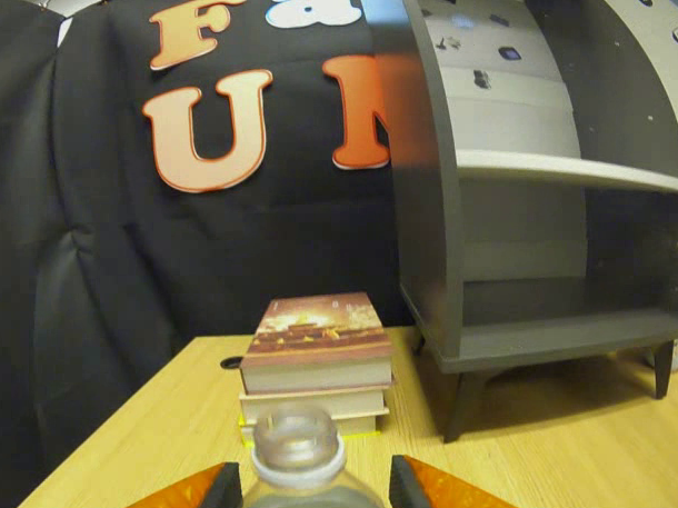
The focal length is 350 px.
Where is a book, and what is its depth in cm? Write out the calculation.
Pixel: (320, 348)
Edges: (247, 348), (388, 337)
Size in pixels = √((388 - 247)² + (348 - 337)²) = 141 px
Actual size ≈ 17.3 cm
Depth = focal length × actual size / size in pixels = 350 × 17.3 / 141 = 42.9 cm
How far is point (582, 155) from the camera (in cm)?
45.8
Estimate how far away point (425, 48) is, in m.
0.229
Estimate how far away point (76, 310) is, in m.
0.724
